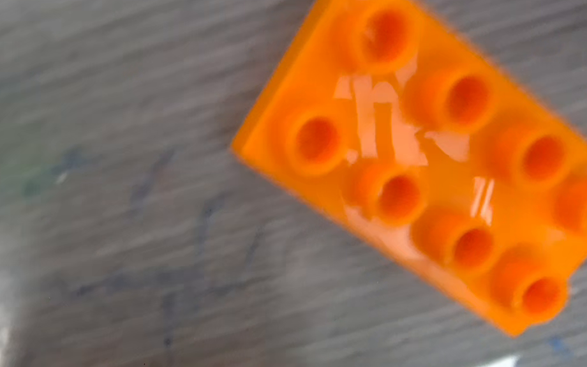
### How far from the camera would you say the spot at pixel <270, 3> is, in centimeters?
7.2 centimeters

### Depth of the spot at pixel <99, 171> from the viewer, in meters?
0.069 meters

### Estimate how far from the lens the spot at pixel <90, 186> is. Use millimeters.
69 millimeters

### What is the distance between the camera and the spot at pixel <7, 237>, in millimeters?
66 millimeters

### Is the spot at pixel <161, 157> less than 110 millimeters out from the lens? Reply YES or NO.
YES

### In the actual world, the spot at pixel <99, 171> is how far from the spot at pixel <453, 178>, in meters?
0.058 meters

